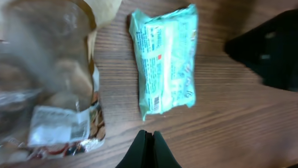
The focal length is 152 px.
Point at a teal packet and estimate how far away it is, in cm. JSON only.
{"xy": [167, 58], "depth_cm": 16.1}
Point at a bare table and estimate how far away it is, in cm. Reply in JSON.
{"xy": [223, 135], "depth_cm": 27.4}
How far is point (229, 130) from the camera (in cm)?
27.5
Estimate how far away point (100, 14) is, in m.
0.128
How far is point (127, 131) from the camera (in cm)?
20.4
